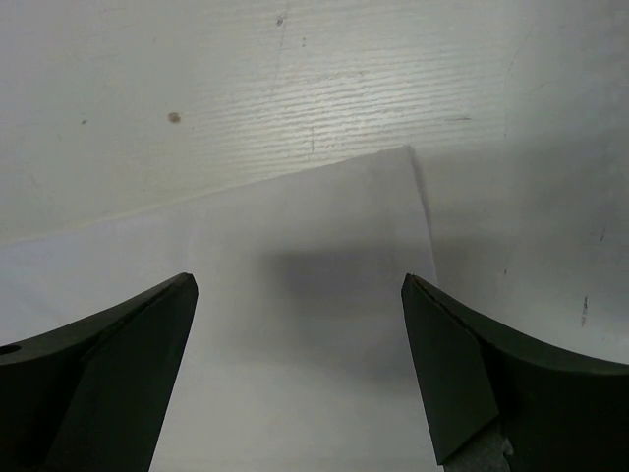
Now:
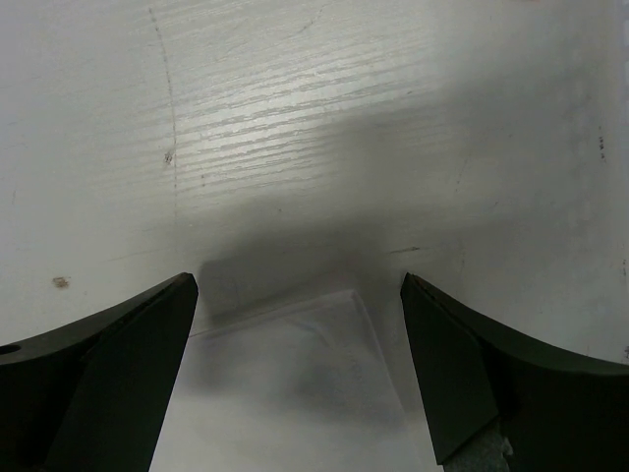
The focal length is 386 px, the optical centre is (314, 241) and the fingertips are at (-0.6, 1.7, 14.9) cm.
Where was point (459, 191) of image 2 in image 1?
[512, 71]
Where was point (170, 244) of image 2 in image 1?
[267, 94]
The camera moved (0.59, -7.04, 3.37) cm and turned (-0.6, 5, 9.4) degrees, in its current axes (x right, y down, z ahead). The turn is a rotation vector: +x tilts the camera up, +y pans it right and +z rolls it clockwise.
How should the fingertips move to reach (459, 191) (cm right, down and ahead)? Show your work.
Same point in image 1: (512, 71)
Lens distortion: small
Without the rotation = (512, 71) rotated by (0.6, -5, -9.4) degrees = (443, 46)
Shift in y = 46 - 191 = -145 px
Pixels from centre = 46 - 241 = -195 px
Depth = (focal length * move down - pixels from centre * move ahead) / shift = (386 * (-7.04) - (-195) * 3.37) / (-145) = (-2717.44 - (-657.15)) / (-145) = -2060.29 / (-145) = 14.2 cm
Right of the camera = (x - centre x) * depth / focal length = (459 - 314) * 14.2 / 386 = 5.3 cm
Down from the camera = (y - centre y) * depth / focal length = (191 - 241) * 14.2 / 386 = -1.8 cm
From the fingertips = (right, down, depth) - fingertips = (5.3, -1.8, 14.2) - (-0.6, 1.7, 14.9) = (5.9, -3.5, -0.7) cm
Would the fingertips close on that exact spot? no
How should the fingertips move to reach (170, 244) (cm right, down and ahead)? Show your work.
Same point in image 1: (267, 94)
Lens distortion: small
Without the rotation = (267, 94) rotated by (0.6, -5, -9.4) degrees = (208, 99)
Shift in y = 99 - 244 = -145 px
Pixels from centre = 99 - 241 = -142 px
Depth = (focal length * move down - pixels from centre * move ahead) / shift = (386 * (-7.04) - (-142) * 3.37) / (-145) = (-2717.44 - (-478.54)) / (-145) = -2238.9 / (-145) = 15.4 cm
Right of the camera = (x - centre x) * depth / focal length = (170 - 314) * 15.4 / 386 = -5.7 cm
Down from the camera = (y - centre y) * depth / focal length = (244 - 241) * 15.4 / 386 = 0.1 cm
From the fingertips = (right, down, depth) - fingertips = (-5.7, 0.1, 15.4) - (-0.6, 1.7, 14.9) = (-5.1, -1.6, 0.5) cm
Would the fingertips close on that exact spot? no
